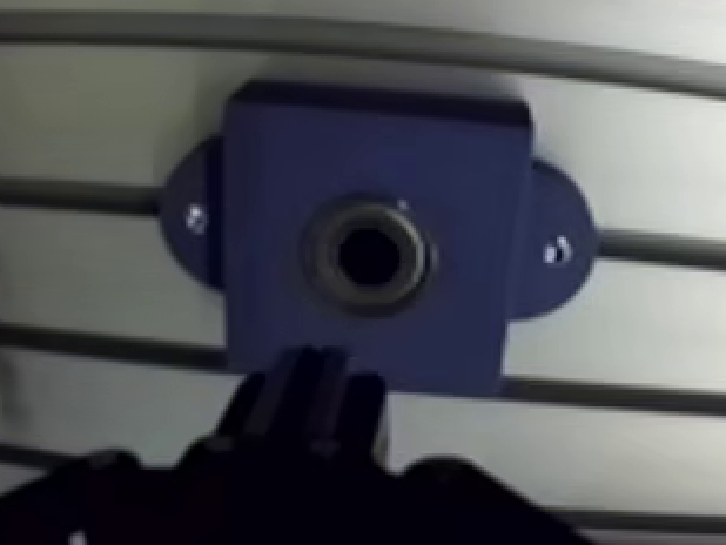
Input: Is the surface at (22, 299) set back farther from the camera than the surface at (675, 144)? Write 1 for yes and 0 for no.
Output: 1
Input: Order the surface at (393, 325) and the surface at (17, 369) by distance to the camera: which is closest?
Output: surface at (393, 325)
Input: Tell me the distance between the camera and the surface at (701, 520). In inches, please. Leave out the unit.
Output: 11.4
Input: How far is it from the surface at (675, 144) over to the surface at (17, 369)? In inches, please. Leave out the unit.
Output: 8.6
